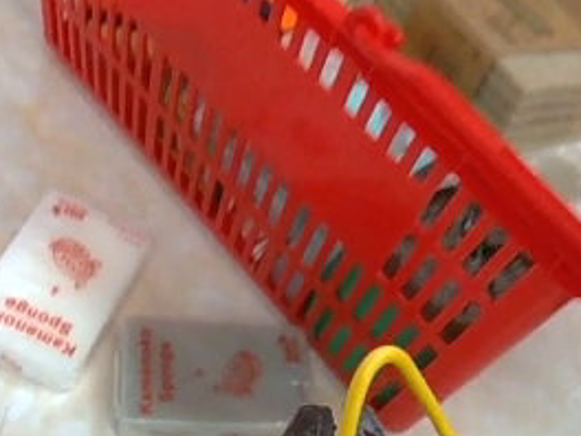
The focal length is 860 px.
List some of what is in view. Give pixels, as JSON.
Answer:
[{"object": "thin yellow cable", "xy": [381, 355]}]

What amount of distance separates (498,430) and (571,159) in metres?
0.18

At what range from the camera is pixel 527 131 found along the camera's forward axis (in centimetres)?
53.3

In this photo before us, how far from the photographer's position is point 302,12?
0.39 metres

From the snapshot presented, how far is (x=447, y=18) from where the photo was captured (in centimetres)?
55.1

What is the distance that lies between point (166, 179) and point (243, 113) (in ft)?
0.45

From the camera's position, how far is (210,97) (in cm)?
49.8

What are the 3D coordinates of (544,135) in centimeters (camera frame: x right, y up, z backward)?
(16.1, 5.2, -54.6)

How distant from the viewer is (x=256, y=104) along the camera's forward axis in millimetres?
465

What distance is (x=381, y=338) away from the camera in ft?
1.56

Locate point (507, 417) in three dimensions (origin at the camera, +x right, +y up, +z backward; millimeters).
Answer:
(145, -133, -558)

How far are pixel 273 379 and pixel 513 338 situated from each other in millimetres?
158

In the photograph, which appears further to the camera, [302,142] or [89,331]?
[89,331]

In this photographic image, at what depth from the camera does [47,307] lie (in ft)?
1.58

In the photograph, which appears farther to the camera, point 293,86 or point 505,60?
point 505,60

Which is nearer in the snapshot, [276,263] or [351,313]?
[351,313]

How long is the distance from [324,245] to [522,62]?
0.17 metres

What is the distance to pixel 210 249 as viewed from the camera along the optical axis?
572 mm
